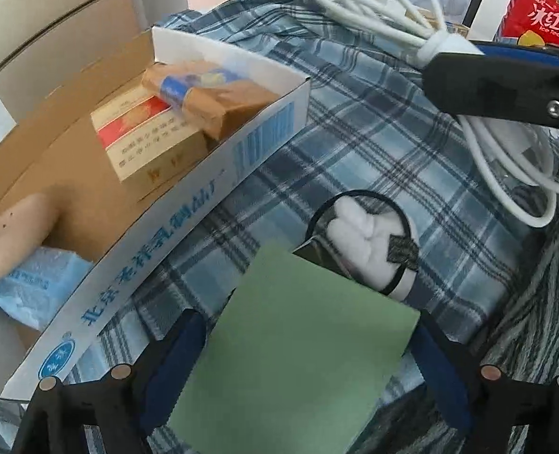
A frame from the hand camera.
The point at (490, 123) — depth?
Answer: 2.6 inches
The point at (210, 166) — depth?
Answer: 5.0 inches
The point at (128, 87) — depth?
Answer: 8.5 inches
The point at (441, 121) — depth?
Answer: 6.9 inches
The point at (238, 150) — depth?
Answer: 5.5 inches
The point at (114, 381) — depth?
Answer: 2.5 inches
